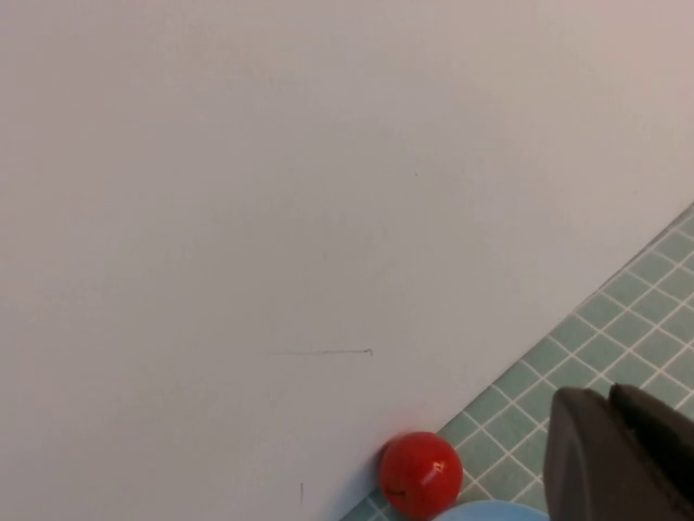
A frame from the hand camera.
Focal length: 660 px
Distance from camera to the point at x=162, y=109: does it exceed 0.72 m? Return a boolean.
False
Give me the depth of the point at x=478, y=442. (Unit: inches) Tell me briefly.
The point at x=478, y=442 sits 27 in from the camera.
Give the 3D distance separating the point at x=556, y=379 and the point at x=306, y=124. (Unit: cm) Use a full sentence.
The distance of the point at x=556, y=379 from the point at x=306, y=124 is about 48 cm.
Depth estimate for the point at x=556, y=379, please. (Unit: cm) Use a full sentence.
The camera is separated from the point at x=556, y=379 by 73 cm.
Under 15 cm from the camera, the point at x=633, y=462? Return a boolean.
True
